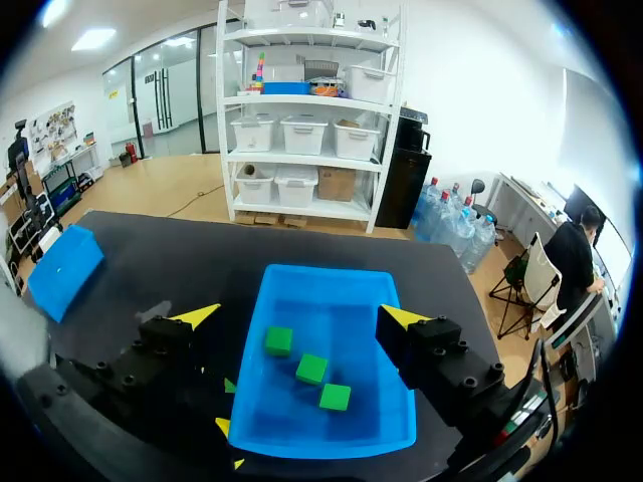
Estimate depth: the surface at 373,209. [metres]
1.558m, roughly.
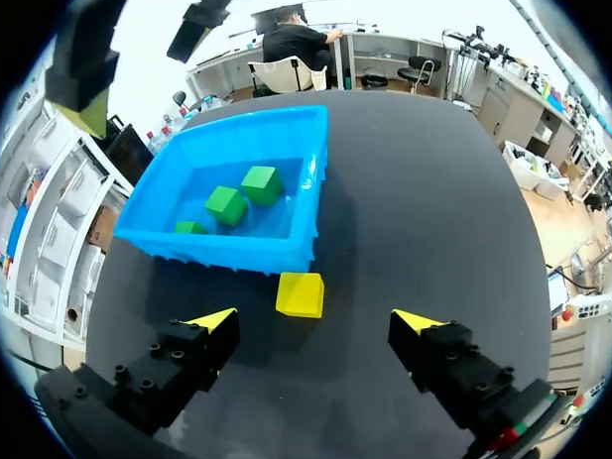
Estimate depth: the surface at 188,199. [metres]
0.258m, roughly.
